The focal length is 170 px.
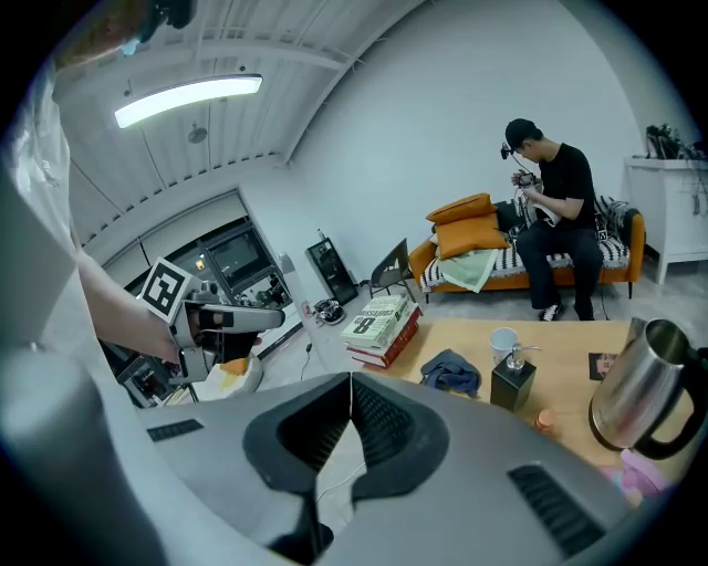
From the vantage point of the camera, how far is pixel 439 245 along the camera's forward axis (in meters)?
1.264

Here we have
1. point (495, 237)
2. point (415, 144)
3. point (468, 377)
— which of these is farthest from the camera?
point (415, 144)

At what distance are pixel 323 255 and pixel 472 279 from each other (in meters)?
1.981

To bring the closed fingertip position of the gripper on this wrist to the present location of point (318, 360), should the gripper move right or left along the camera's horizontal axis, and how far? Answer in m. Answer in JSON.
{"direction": "left", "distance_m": 0.353}

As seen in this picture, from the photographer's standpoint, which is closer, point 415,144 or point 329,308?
point 415,144

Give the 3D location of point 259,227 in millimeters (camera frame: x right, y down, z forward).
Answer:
(-1466, -958, 2314)

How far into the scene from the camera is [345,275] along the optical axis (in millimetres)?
2652

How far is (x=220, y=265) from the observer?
2.144 metres

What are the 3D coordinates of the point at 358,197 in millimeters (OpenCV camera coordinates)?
(68, -1243, 2105)

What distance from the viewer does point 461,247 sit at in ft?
3.590

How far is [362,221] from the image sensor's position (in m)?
2.287

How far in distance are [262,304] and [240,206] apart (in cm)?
165.8

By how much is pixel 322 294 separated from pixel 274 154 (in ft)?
8.850

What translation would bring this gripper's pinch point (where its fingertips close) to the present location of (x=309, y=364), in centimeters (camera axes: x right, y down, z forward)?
(-45.1, 72.0, 149.5)

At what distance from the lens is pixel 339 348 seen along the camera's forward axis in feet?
5.318

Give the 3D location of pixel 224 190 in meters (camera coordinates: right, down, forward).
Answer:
(-2.027, -1.535, 2.004)

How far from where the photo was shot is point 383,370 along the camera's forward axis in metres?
0.542

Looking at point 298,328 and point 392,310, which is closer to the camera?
point 392,310

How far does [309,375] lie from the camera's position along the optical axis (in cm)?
143.2

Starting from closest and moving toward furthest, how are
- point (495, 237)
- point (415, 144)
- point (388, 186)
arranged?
point (495, 237)
point (415, 144)
point (388, 186)

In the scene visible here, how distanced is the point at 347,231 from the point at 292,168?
1.633m

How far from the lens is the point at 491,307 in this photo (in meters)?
1.052

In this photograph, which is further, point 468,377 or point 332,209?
point 332,209

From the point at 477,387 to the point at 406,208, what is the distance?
1913 mm

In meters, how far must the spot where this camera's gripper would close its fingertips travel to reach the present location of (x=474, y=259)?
1.291

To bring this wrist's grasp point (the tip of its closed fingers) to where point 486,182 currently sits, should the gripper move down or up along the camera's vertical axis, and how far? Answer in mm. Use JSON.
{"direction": "up", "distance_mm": 1009}

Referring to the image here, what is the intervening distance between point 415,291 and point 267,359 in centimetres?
218.7
